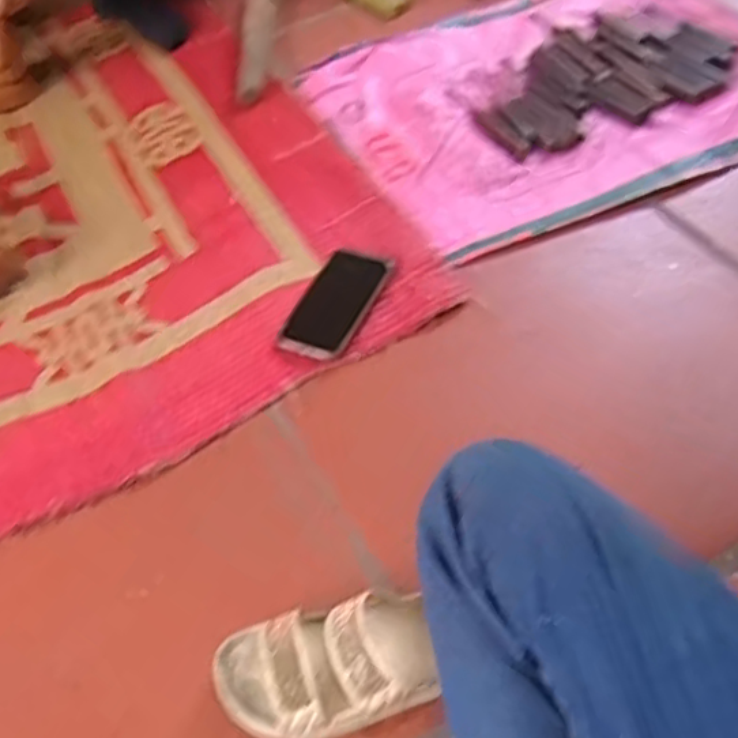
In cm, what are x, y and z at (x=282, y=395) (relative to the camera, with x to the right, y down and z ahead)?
(-8.8, 2.7, 83.0)

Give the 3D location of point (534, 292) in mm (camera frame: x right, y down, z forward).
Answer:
(174, -81, 882)

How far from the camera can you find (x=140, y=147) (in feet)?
3.623

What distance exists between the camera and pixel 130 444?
79.8 cm

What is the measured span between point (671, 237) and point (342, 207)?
0.376 meters

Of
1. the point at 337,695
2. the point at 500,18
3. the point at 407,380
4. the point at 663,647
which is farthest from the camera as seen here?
the point at 500,18

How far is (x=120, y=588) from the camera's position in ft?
2.289

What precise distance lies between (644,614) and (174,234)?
28.59 inches

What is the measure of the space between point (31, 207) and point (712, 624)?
0.909 metres

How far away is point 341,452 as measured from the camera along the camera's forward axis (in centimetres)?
79.7

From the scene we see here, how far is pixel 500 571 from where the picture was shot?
0.465 meters

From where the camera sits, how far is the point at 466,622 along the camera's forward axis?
18.53 inches

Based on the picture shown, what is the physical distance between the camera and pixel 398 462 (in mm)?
793

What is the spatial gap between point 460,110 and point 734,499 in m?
0.598

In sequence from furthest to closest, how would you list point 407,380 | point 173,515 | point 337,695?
point 407,380 → point 173,515 → point 337,695

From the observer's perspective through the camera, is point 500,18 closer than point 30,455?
No

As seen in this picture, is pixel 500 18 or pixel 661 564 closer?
pixel 661 564

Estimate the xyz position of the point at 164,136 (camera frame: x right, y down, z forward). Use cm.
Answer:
(-27.9, -31.5, 111.0)

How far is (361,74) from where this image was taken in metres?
1.139

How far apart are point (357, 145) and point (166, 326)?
353mm

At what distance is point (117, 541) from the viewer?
722 millimetres

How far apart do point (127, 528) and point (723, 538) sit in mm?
551

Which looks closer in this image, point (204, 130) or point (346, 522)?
point (346, 522)
